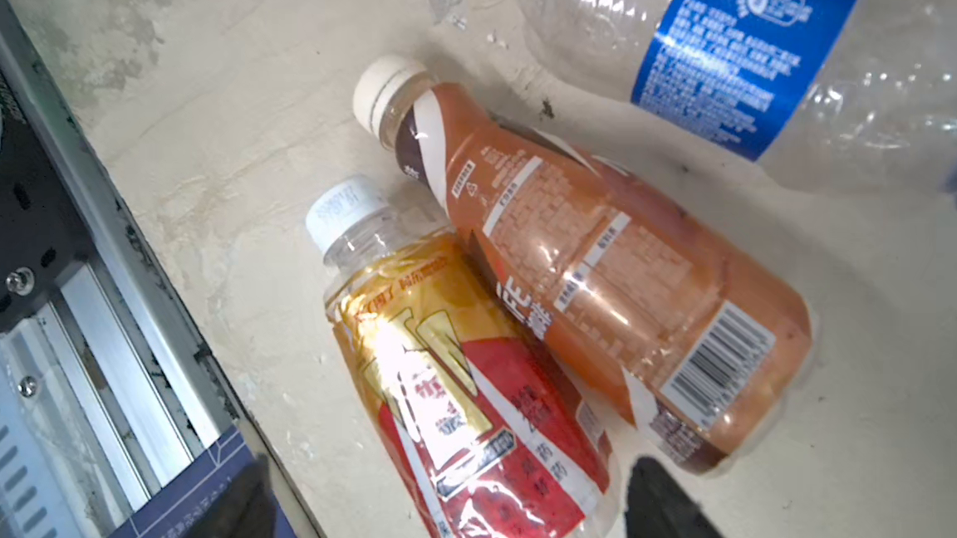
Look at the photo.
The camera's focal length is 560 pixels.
Q1. If a robot mixed up left and right and fetched what it thought was the left one of the blue-labelled bottle seen at (798,56) and the white cap seen at (350,202) in this image, which would it bring, the blue-labelled bottle seen at (798,56) or the white cap seen at (350,202)?
A1. the blue-labelled bottle

Q2. Of the two upright gridlines in a rule-of-thirds overlay, which one, left or right, is closer to the blue-labelled bottle seen at (798,56)?
A2. right

Q3. If the photo were rotated 180 degrees, would the white cap seen at (350,202) be to the left or right of the brown bottle seen at (665,315)?
A3. right

Q4. If y counts upward from the bottom of the image, does min(y of the blue-labelled bottle seen at (798,56), y of the white cap seen at (350,202)) equal the y of the blue-labelled bottle seen at (798,56)?
A4. no

